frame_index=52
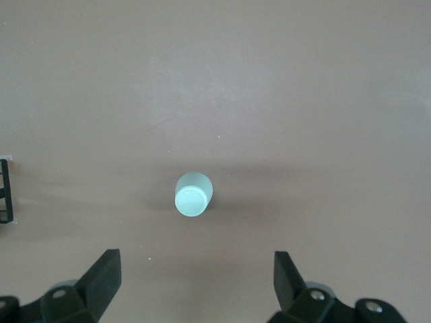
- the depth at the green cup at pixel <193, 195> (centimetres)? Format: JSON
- {"estimate_cm": 45.2}
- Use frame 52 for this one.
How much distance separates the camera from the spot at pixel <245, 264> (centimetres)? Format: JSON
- {"estimate_cm": 56.3}
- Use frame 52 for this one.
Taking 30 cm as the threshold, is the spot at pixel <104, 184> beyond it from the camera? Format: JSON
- {"estimate": true}
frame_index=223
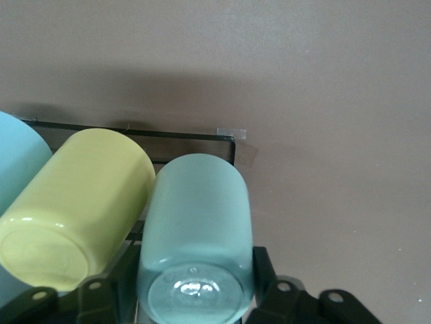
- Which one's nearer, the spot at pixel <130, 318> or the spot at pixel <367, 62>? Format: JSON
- {"estimate": "spot at pixel <130, 318>"}
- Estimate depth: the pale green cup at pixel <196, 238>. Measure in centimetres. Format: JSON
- {"estimate_cm": 12.8}
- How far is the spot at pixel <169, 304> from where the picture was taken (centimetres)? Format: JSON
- {"estimate_cm": 13.1}
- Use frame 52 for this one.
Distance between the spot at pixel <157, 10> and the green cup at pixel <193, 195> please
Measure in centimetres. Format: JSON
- {"estimate_cm": 35.1}
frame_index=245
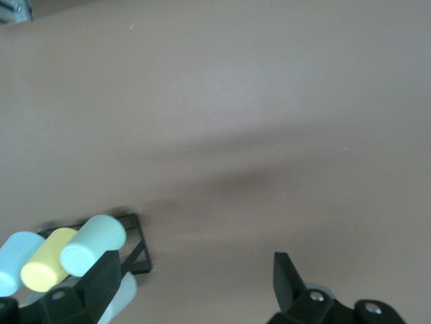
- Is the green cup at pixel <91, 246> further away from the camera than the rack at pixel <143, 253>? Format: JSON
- {"estimate": false}
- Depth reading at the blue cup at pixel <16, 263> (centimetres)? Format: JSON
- {"estimate_cm": 42.2}
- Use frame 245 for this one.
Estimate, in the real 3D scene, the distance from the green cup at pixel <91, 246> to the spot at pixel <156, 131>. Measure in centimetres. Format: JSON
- {"estimate_cm": 23.0}
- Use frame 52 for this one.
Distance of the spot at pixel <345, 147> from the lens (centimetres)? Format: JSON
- {"estimate_cm": 52.8}
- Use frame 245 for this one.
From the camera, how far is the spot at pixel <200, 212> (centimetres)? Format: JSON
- {"estimate_cm": 53.1}
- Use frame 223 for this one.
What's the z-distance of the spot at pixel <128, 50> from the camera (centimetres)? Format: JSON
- {"estimate_cm": 25.1}
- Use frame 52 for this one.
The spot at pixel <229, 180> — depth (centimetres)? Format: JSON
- {"estimate_cm": 53.5}
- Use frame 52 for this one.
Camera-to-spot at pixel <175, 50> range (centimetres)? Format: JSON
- {"estimate_cm": 49.5}
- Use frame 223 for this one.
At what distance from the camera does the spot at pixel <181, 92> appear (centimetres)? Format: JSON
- {"estimate_cm": 26.6}
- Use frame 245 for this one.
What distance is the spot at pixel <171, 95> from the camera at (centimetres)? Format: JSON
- {"estimate_cm": 49.0}
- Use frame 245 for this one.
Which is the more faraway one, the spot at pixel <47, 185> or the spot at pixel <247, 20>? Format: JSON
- {"estimate": "spot at pixel <47, 185>"}
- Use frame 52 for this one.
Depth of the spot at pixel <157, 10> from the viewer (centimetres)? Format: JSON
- {"estimate_cm": 48.4}
